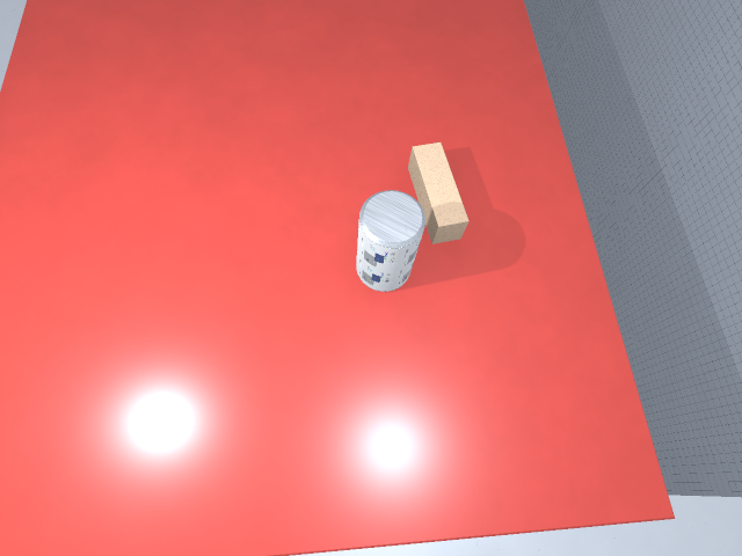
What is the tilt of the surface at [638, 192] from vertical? 0 deg
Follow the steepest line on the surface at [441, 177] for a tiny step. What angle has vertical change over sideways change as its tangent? 0 deg
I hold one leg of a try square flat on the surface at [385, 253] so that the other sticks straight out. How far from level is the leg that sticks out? 0 deg
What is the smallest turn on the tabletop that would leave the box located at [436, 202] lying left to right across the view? 77 deg
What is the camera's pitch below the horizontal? 66 deg
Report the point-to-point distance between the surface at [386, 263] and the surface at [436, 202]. 12.3cm
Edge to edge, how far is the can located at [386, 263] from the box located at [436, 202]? 3.7cm
